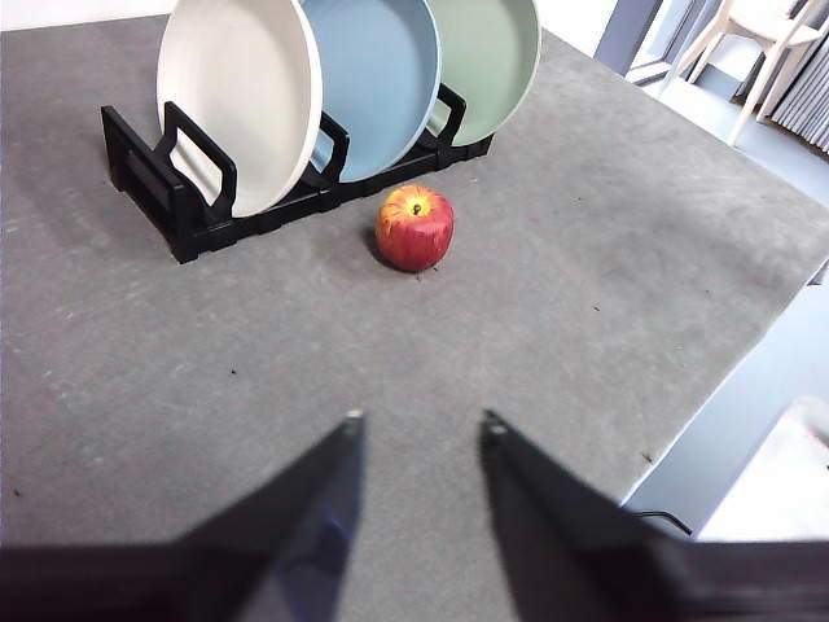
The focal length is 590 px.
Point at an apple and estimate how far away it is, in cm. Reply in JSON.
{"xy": [416, 217], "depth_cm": 51.2}
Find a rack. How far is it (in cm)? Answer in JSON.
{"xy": [194, 226], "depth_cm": 48.8}
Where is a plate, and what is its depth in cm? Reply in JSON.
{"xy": [240, 70], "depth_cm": 50.8}
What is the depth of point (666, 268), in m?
0.661
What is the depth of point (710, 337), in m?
0.599
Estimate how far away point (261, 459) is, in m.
0.395
